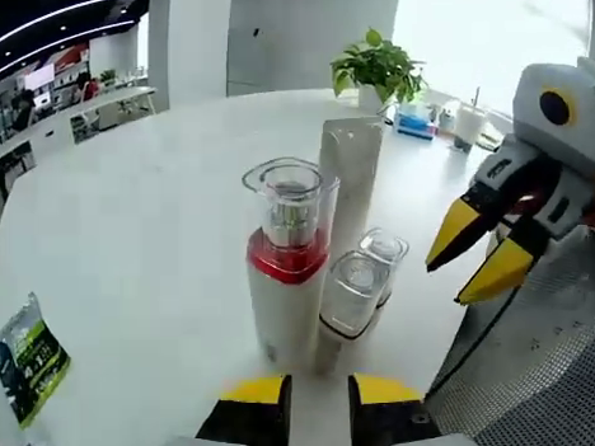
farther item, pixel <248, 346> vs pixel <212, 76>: Pixel <212, 76>.
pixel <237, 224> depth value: 0.36 meters.
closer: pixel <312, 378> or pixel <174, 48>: Pixel <312, 378>.
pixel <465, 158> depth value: 0.74 meters.
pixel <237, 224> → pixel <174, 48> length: 2.60 meters.
